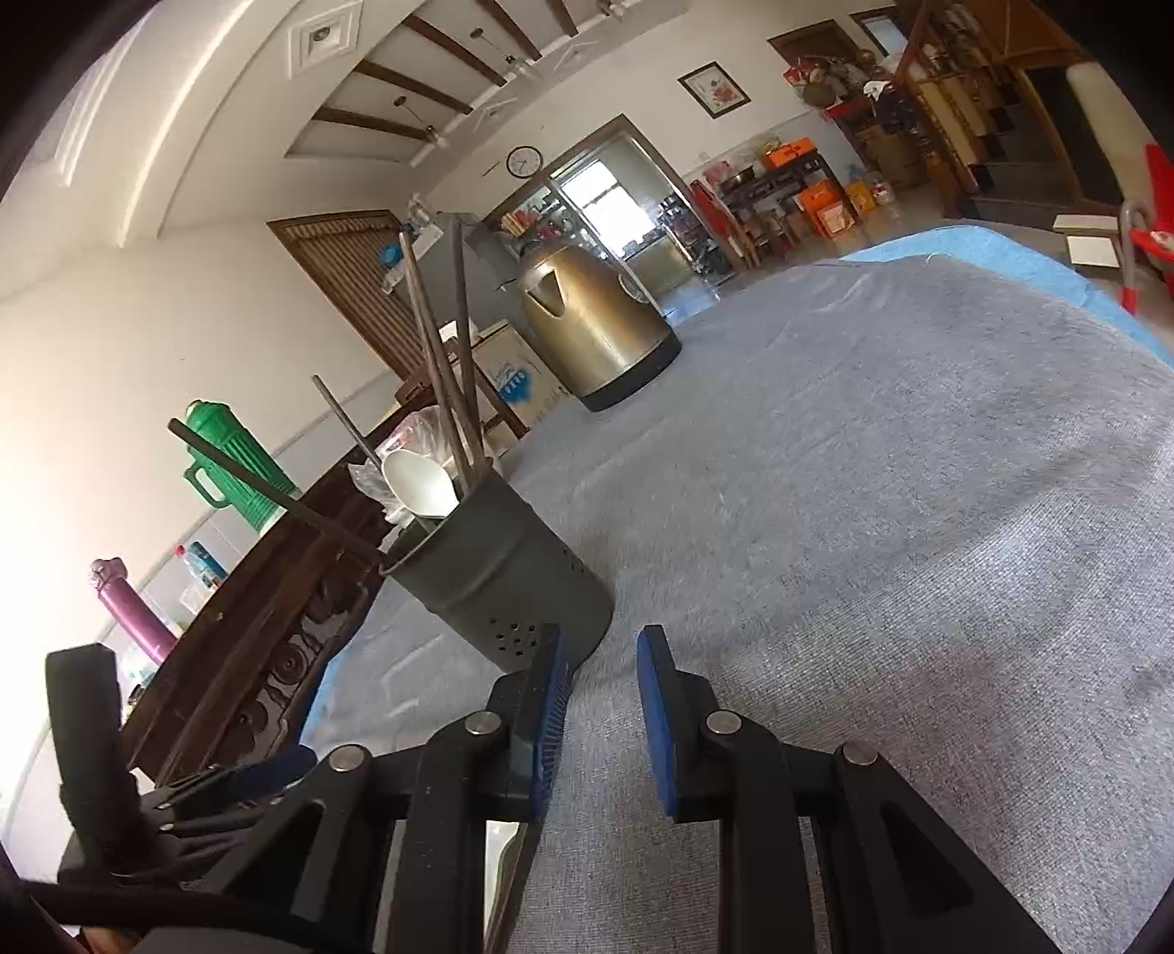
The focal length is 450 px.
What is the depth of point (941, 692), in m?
0.097
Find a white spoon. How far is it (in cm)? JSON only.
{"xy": [422, 485], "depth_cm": 24.7}
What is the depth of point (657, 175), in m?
3.458
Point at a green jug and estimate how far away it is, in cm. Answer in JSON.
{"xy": [213, 422], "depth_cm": 62.3}
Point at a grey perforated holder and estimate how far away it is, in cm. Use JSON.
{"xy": [491, 571], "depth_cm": 20.8}
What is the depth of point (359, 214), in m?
2.721
